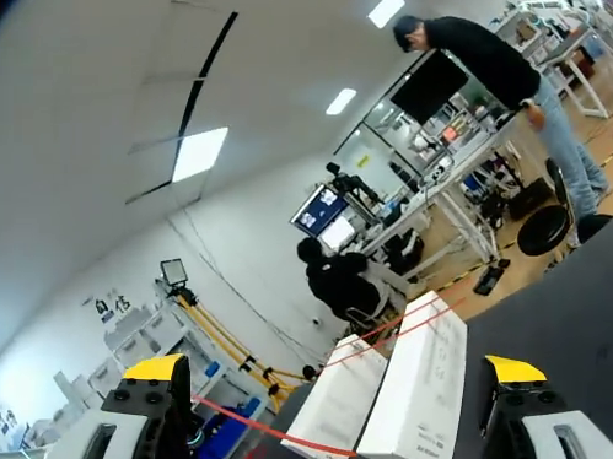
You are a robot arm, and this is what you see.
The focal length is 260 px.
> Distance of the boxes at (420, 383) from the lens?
248 millimetres
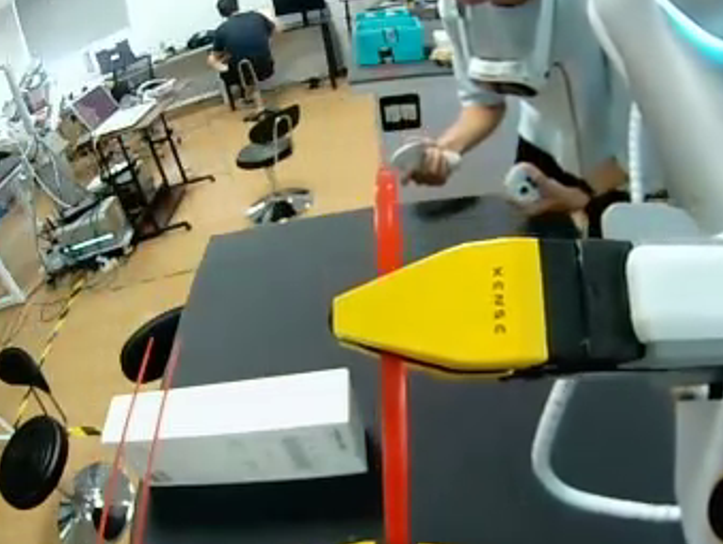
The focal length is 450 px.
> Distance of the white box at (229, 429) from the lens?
395 millimetres
